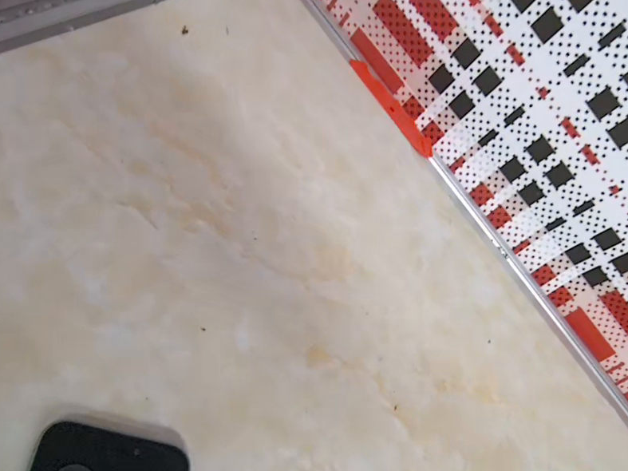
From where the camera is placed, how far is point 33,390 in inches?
10.44

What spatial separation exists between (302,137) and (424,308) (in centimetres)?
16.2

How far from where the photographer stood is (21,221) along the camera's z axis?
30.2 cm

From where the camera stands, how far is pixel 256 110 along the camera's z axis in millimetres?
433

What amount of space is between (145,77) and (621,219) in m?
0.434

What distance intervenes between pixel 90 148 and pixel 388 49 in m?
0.325

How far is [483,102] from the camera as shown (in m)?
0.533

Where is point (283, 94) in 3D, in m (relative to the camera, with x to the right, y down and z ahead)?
(-0.021, -0.102, 0.456)

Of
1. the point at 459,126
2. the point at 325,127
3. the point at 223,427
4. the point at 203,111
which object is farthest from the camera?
the point at 459,126

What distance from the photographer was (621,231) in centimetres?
51.3

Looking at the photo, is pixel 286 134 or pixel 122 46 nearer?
pixel 122 46

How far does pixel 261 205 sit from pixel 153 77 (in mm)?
106

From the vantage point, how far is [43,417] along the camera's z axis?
26.2 centimetres

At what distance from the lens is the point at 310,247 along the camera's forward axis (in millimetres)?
399

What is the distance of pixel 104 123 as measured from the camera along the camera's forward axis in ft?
1.170

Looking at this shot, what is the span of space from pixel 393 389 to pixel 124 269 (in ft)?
0.648

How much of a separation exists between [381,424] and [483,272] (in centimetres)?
19.9

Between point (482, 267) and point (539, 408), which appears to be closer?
point (539, 408)

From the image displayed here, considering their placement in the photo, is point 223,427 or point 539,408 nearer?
point 223,427

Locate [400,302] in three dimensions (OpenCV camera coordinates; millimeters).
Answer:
(71, 52, 424)

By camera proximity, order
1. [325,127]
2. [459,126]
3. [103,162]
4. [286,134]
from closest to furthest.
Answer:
[103,162] < [286,134] < [325,127] < [459,126]

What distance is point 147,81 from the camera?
1.278 ft

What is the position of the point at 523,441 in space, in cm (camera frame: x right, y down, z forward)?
(18.0, 16.5, 42.8)
